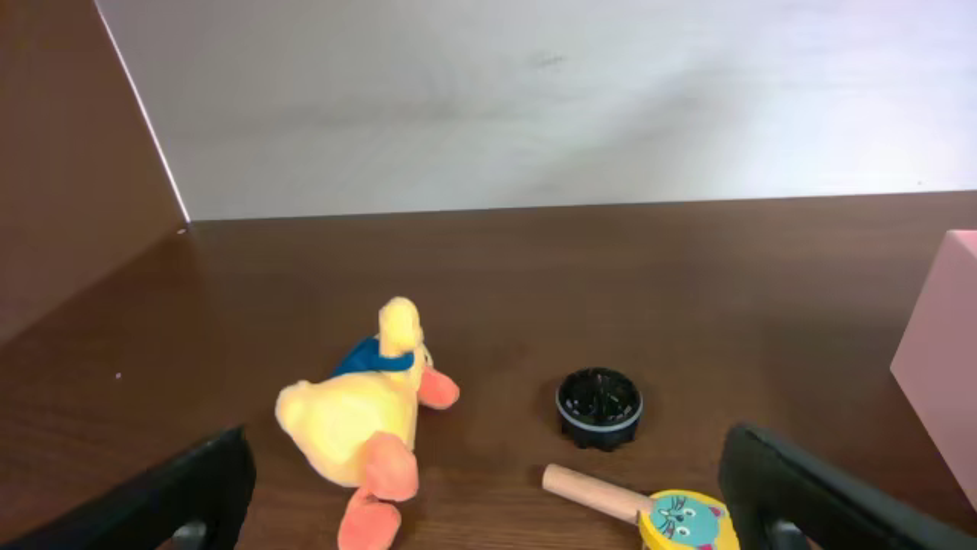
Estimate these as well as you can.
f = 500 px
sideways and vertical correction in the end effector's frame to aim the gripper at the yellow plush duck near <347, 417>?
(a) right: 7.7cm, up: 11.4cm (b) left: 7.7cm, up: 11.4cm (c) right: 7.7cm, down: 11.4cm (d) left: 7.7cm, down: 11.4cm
(d)
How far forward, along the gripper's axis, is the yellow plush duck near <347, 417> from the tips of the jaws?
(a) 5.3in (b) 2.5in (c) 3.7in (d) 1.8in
(a)
